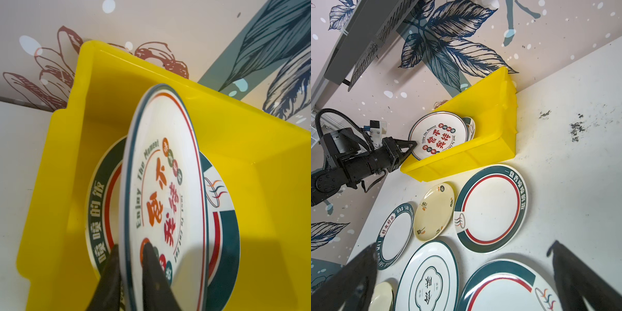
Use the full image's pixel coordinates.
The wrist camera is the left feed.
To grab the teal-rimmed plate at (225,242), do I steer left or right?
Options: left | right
right
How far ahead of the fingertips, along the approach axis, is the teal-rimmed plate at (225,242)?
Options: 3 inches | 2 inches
3 inches
